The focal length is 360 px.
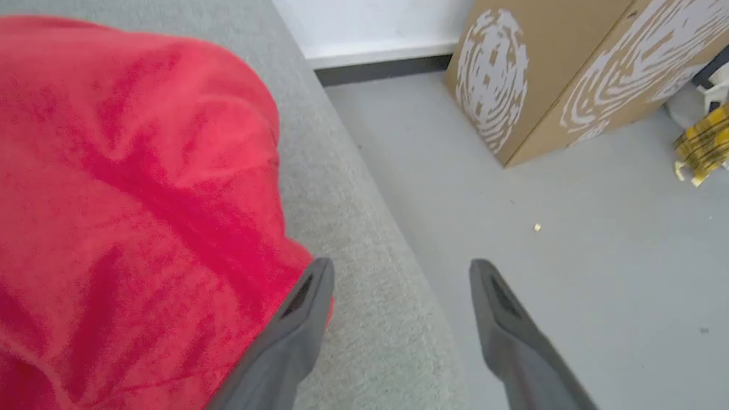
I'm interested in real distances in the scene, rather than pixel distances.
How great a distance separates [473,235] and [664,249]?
0.460m

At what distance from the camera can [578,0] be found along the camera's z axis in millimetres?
500

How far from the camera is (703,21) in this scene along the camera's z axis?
64.2 cm

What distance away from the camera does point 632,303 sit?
0.583m

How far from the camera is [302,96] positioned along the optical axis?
0.251 m

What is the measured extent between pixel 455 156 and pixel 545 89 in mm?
187

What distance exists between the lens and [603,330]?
1.765ft

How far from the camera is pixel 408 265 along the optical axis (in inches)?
7.51

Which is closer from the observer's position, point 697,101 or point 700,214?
point 700,214

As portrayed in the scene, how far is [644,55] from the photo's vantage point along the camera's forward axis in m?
0.618

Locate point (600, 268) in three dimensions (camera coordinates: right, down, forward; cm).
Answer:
(43.9, 11.6, 61.4)

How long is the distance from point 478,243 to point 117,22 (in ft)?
1.666

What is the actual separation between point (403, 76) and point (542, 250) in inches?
17.39

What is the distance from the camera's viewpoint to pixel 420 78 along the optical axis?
31.27 inches

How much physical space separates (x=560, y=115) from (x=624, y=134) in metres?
0.430

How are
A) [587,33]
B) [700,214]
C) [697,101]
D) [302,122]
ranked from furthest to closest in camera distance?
[697,101] → [700,214] → [587,33] → [302,122]

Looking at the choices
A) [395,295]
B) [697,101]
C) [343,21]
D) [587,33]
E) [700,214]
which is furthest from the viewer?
[697,101]

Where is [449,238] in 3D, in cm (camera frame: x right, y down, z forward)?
(13.8, 5.4, 57.3)

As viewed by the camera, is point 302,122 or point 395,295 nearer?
point 395,295

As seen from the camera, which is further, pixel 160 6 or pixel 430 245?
pixel 430 245

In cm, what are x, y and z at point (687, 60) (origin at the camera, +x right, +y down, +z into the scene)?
(74.3, -34.0, 77.6)

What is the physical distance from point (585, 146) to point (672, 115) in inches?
20.09

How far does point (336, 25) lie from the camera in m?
0.640
